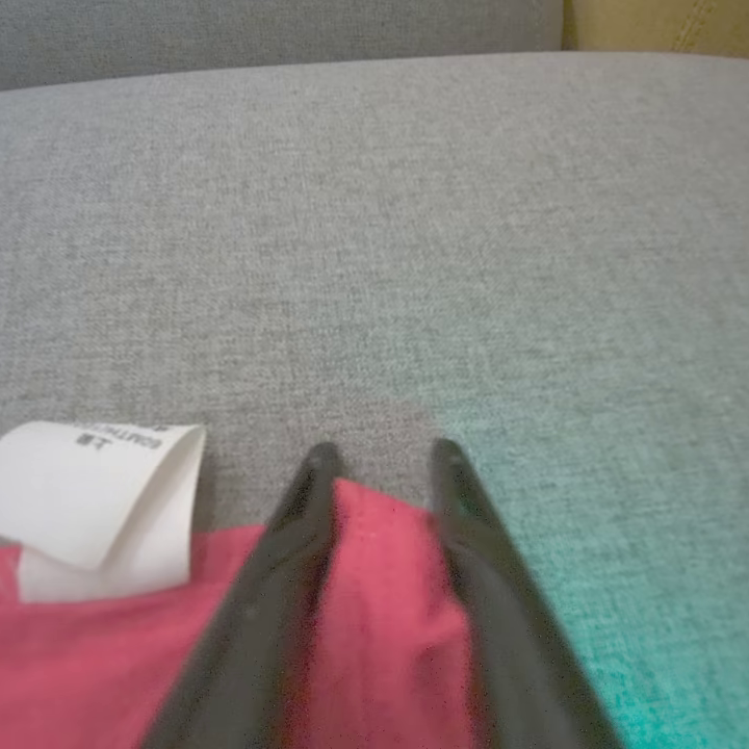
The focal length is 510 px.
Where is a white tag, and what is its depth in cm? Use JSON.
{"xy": [74, 489], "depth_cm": 8.1}
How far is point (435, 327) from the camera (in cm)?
11.6
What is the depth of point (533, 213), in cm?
13.4
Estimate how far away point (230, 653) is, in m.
0.062
